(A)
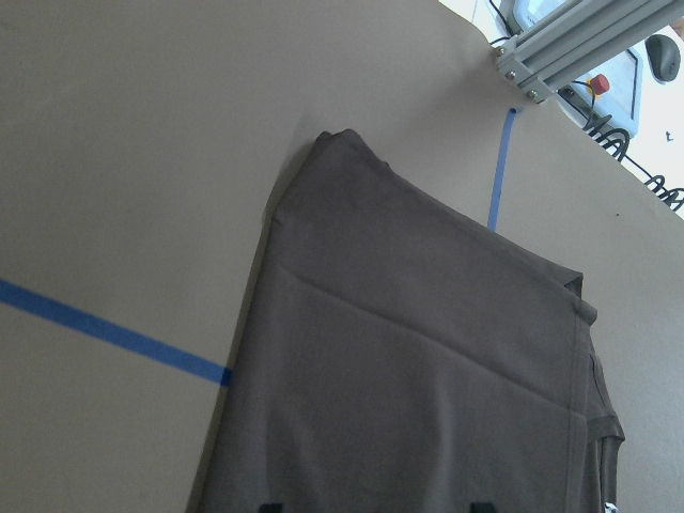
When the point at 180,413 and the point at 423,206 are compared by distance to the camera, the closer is the point at 180,413.
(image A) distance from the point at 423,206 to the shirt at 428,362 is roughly 123mm
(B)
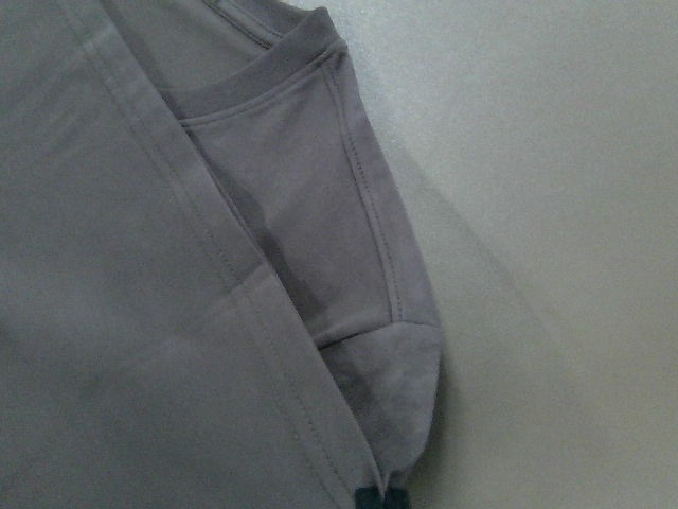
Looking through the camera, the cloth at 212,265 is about 231mm away.
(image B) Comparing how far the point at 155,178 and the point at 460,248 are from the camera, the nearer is the point at 460,248.
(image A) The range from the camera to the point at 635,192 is 601mm.
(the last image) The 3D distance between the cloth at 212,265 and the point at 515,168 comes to 145mm.
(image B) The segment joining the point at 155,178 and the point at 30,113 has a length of 89mm.
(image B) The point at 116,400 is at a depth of 226mm.
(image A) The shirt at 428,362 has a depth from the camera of 358mm.
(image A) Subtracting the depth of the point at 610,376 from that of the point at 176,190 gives -187mm.
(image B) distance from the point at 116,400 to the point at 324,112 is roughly 167mm
